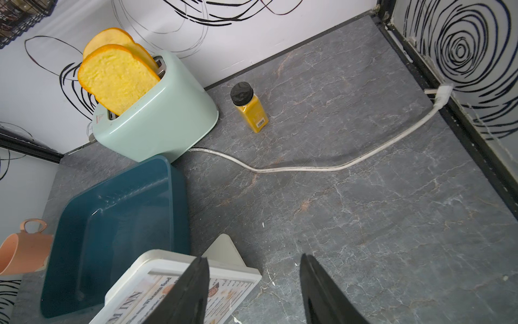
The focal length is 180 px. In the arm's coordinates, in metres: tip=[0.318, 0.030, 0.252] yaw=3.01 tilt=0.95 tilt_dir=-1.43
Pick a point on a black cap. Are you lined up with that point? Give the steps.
Black cap: pixel (241, 92)
Spot straight below the gripper: (305, 256)
Gap right in the picture: about -0.075 m
Gap up in the picture: about 0.252 m
Picture right, in the arm's axes = (cos(yaw), sin(yaw)) = (cos(3.01), sin(3.01)) = (-0.991, 0.131)
Picture up, in the arm's axes = (-sin(yaw), cos(yaw)) = (-0.131, -0.991)
Move = gap right * picture right + gap up * picture up = -0.075 * (-0.991, 0.131) + 0.252 * (-0.131, -0.991) = (0.041, -0.260) m
Goal = tip + move = (0.318, 0.030) + (0.041, -0.260) = (0.359, -0.230) m
Length of the move = sqrt(0.041^2 + (-0.260)^2) = 0.263 m
Lined up (within 0.02 m)? 0.263 >= 0.02, so no
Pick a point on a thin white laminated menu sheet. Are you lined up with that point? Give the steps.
Thin white laminated menu sheet: pixel (137, 293)
Spot straight below the gripper: (305, 256)
Gap right in the picture: about -0.141 m
Gap up in the picture: about -0.030 m
Picture right, in the arm's axes = (cos(yaw), sin(yaw)) = (cos(3.01), sin(3.01)) = (-0.991, 0.131)
Picture up, in the arm's axes = (-sin(yaw), cos(yaw)) = (-0.131, -0.991)
Move = gap right * picture right + gap up * picture up = -0.141 * (-0.991, 0.131) + (-0.030) * (-0.131, -0.991) = (0.144, 0.011) m
Goal = tip + move = (0.318, 0.030) + (0.144, 0.011) = (0.462, 0.041) m
Length of the move = sqrt(0.144^2 + 0.011^2) = 0.144 m
Lined up (within 0.02 m)? 0.144 >= 0.02, so no
